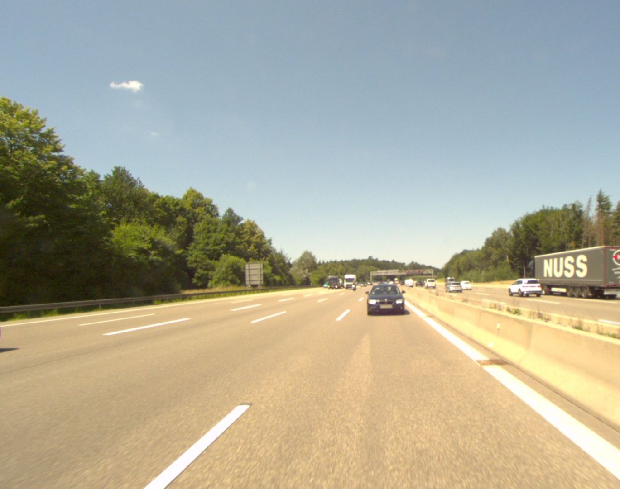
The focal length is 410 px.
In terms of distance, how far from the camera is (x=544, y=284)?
102 feet

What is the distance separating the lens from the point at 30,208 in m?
33.7

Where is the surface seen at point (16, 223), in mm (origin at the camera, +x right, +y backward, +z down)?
(-17707, -29413, -1031)

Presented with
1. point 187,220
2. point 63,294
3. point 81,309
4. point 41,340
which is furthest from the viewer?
point 187,220

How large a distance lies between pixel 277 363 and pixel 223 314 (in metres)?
15.8

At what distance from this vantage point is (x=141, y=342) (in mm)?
13384

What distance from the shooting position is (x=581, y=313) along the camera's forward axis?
700 inches

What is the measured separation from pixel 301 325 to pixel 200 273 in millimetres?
65919

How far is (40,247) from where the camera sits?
3429cm

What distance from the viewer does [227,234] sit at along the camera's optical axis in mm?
83627

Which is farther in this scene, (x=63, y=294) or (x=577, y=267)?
(x=63, y=294)

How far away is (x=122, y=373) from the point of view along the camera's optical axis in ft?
28.5

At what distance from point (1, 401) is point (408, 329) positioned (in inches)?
406

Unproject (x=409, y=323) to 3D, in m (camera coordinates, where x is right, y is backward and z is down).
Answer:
(3.89, -15.02, 3.03)

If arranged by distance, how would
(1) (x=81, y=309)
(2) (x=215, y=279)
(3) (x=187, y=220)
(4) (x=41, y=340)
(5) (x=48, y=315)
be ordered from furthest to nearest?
(3) (x=187, y=220), (2) (x=215, y=279), (1) (x=81, y=309), (5) (x=48, y=315), (4) (x=41, y=340)

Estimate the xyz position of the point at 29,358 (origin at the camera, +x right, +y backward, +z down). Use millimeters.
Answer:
(-6795, -11362, 2930)

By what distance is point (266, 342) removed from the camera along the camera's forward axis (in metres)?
12.1

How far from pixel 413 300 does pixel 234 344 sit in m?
19.9

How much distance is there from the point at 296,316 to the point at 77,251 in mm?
23719

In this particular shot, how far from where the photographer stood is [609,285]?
26.0 m

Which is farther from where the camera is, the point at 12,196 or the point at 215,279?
the point at 215,279

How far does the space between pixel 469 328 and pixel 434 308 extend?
25.4 feet

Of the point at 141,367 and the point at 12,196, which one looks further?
the point at 12,196
